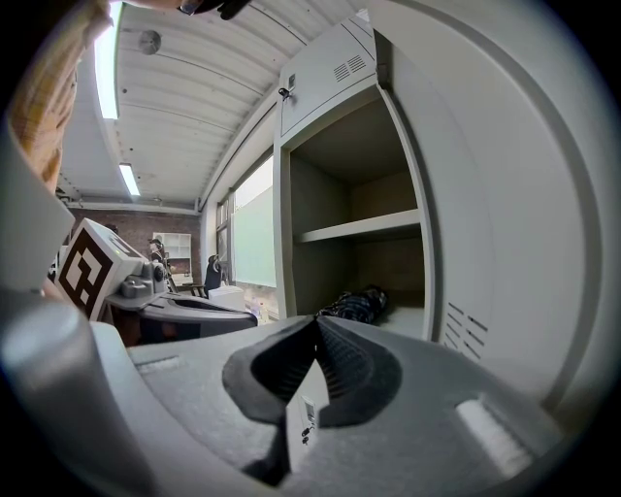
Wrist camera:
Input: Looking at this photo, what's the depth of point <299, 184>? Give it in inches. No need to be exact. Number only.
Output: 14
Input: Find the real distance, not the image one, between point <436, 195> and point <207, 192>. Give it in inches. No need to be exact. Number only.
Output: 155
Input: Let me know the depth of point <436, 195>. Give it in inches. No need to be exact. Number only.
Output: 5
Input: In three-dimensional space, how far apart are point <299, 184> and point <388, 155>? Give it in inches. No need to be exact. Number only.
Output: 11
